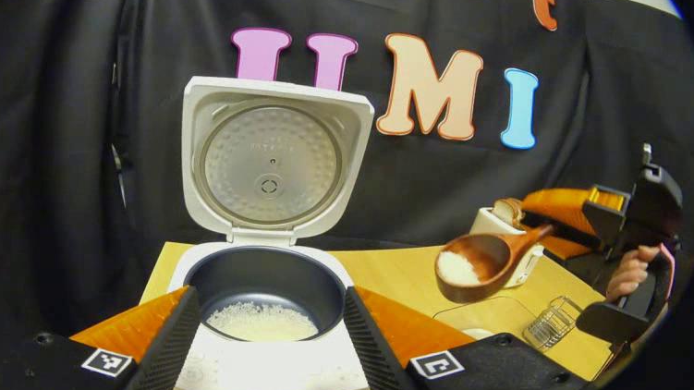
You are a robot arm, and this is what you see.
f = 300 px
How far into the scene is the spot at (209, 84), counting from the camera?
Options: 133mm | 65mm | 271mm

271mm

I'm checking: the spot at (299, 151) further than 200mm from the camera?
Options: No | Yes

Yes

Give me the range from the camera to the spot at (420, 124).
Options: 461mm | 769mm | 1284mm

769mm

